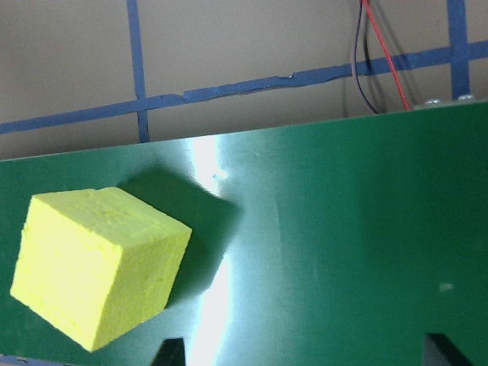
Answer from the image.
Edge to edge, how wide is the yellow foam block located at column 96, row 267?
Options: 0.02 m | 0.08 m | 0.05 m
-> 0.08 m
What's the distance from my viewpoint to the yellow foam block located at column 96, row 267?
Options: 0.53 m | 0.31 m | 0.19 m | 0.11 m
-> 0.19 m
